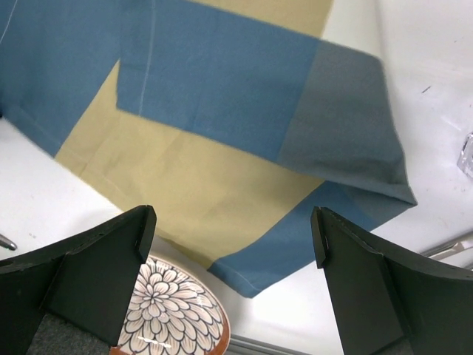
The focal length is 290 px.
**Question:** distance left right from fingers to the plate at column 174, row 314? Roughly is fine. Spell it out.
**Answer:** left: eight centimetres

**Question:** Estimate depth: the plate. Roughly is fine. Spell it out.
**Answer:** thirty-six centimetres

